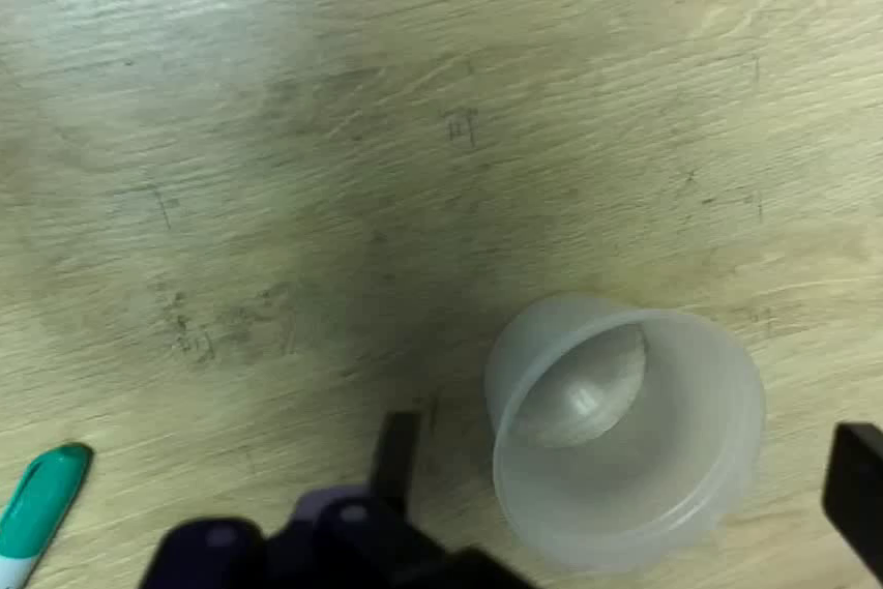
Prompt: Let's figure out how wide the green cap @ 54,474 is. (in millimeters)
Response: 21 mm.

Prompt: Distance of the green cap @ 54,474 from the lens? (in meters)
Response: 0.316 m.

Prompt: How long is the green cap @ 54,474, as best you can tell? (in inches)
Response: 2.1 in.

